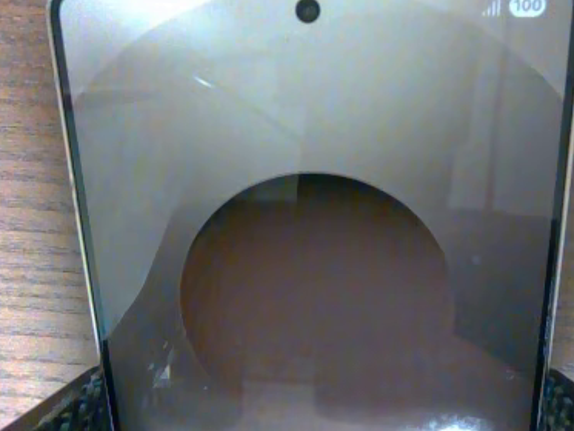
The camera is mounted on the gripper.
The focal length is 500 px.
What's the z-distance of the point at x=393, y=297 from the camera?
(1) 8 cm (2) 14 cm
(1)
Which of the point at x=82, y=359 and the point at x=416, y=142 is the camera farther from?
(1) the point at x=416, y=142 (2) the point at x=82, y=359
(2)
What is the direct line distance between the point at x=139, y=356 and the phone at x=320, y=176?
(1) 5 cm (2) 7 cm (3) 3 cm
(1)
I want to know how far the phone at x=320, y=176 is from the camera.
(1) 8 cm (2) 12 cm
(1)
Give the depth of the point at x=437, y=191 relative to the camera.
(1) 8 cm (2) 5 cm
(1)
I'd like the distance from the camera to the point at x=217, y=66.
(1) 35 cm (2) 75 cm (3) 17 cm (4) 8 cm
(4)
